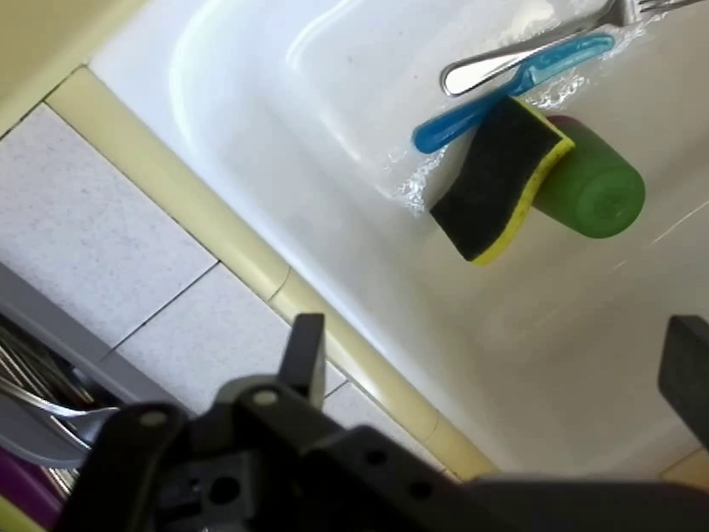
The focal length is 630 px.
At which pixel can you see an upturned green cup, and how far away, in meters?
(594, 185), 0.432 meters

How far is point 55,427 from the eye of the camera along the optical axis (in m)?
0.318

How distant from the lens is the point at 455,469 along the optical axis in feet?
1.409

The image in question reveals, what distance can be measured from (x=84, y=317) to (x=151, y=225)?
0.063 meters

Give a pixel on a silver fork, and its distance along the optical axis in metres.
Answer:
(623,10), 0.470 metres

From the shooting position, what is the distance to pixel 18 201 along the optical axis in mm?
296

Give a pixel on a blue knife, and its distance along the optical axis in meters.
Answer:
(462, 124), 0.491 meters

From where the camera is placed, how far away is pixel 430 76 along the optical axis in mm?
475

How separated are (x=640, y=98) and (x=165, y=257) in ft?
1.325

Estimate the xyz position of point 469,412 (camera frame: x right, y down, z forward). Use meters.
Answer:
(0.083, 0.105, 0.445)

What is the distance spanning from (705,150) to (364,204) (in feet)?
1.001

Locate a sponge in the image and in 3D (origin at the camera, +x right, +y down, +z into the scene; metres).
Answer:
(500, 176), at (0.110, -0.067, 0.471)

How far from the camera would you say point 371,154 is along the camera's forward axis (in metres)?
0.495

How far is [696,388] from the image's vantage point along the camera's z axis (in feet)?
0.459

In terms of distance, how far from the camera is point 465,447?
43.5 centimetres

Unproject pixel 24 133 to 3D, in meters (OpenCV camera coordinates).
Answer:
(-0.146, -0.059, 0.283)

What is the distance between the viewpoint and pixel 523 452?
0.496 meters

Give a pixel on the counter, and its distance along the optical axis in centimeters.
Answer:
(69, 216), 30.3 centimeters

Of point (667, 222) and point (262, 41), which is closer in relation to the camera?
point (262, 41)

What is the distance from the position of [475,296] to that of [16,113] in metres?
0.400

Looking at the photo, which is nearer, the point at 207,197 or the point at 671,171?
the point at 207,197

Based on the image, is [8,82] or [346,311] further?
[346,311]
